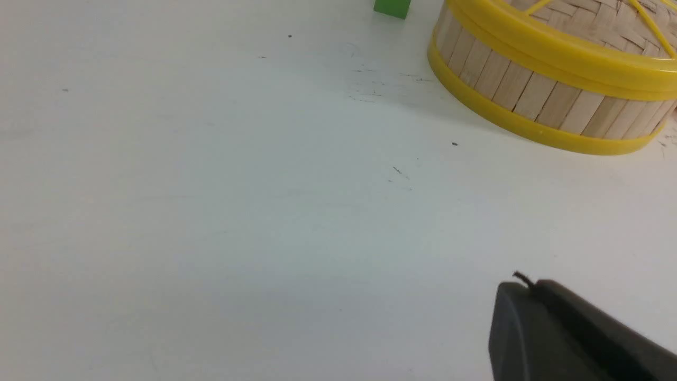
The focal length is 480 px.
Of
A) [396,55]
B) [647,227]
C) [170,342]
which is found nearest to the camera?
[170,342]

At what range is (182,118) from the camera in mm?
307

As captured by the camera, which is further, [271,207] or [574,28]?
[574,28]

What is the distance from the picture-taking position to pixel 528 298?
10.5cm

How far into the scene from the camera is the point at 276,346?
209 millimetres

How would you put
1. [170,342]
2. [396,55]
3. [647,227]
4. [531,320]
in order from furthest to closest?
[396,55], [647,227], [170,342], [531,320]

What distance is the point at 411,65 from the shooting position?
420mm

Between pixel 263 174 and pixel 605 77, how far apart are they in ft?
0.796

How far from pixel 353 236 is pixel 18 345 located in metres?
0.158

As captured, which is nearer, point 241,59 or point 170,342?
point 170,342

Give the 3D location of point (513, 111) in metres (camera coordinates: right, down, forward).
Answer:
(0.133, -0.065, 0.368)

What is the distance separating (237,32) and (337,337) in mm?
287

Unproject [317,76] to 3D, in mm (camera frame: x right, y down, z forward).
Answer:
(-19, -95, 377)

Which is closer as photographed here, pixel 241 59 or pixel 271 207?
pixel 271 207

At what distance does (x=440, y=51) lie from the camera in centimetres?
40.9

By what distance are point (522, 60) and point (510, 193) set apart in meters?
0.100

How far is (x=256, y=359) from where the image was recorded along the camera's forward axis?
202 millimetres

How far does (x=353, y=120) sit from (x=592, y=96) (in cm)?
17.0

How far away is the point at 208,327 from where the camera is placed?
0.208 meters

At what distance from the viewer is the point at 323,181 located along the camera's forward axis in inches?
11.46

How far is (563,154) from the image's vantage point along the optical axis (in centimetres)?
36.6

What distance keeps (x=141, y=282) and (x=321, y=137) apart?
0.152m

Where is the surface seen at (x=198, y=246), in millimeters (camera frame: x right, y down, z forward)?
(-71, 25, 238)
